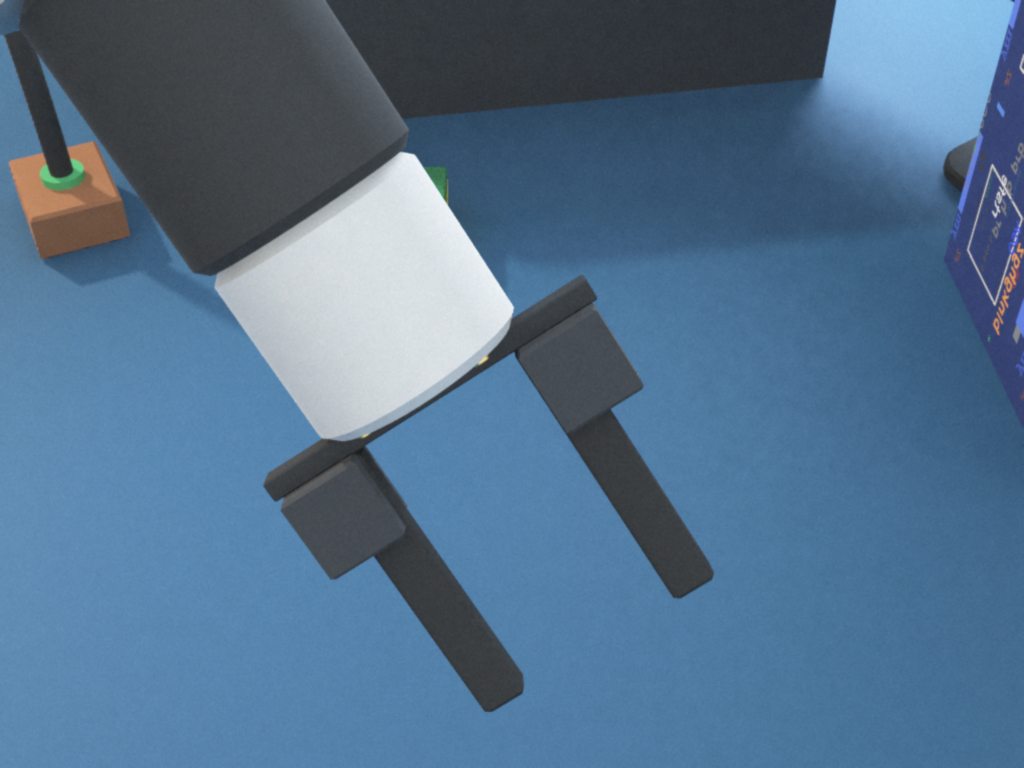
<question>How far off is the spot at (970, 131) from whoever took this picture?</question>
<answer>87.7cm</answer>
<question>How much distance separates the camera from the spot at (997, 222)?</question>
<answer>70.1cm</answer>
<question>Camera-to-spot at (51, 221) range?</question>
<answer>76.3cm</answer>
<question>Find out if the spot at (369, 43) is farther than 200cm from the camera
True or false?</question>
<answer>False</answer>
